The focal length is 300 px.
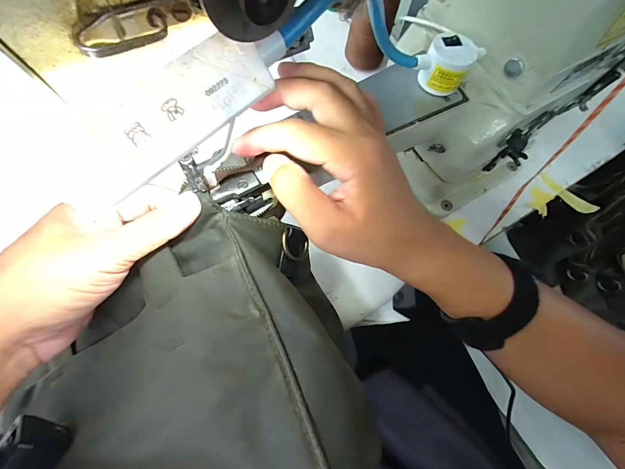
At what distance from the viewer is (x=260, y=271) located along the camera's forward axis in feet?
0.616

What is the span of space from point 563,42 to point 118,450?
1.283 ft

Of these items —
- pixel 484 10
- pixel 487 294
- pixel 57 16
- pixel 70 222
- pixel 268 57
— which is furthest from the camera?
pixel 484 10

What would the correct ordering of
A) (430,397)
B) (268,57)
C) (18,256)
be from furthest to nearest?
(430,397) → (18,256) → (268,57)

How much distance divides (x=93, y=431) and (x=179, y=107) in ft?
0.698

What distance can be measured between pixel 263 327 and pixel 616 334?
261mm

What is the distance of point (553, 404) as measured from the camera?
243 mm

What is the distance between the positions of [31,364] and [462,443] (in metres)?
0.425

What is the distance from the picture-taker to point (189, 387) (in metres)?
0.164

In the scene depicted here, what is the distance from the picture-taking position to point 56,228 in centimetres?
17.4

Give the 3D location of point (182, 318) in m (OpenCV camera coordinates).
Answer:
(-0.079, 0.050, 0.180)

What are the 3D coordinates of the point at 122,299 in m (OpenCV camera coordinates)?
(-0.139, 0.047, 0.217)

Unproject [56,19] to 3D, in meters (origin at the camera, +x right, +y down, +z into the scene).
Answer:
(-0.064, -0.053, 0.074)

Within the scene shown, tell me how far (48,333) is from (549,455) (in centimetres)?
97.8

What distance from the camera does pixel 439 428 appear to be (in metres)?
0.370

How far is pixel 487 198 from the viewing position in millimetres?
399

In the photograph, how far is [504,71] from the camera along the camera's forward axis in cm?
24.6

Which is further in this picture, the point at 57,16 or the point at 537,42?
the point at 537,42

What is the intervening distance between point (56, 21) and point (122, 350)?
0.625 feet

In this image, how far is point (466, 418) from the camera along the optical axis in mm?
369

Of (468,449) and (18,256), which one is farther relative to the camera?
(468,449)

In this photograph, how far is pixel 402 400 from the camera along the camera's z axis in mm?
410

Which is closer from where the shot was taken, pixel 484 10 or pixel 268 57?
pixel 268 57
